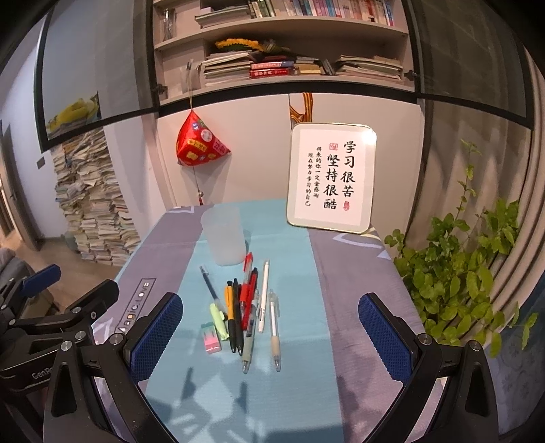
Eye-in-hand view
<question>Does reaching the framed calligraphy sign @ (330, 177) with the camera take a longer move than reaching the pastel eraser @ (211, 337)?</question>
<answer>yes</answer>
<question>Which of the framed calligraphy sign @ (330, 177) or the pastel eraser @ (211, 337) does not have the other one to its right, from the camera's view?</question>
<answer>the framed calligraphy sign</answer>
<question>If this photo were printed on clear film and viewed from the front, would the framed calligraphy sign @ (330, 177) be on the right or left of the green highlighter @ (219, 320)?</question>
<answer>right</answer>
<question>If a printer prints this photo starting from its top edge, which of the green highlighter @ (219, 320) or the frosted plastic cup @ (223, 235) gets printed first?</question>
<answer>the frosted plastic cup</answer>
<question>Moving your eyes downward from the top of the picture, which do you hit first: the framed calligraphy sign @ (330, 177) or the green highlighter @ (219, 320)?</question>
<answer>the framed calligraphy sign</answer>
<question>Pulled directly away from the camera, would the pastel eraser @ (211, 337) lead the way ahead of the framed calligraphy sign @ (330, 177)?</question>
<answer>no</answer>
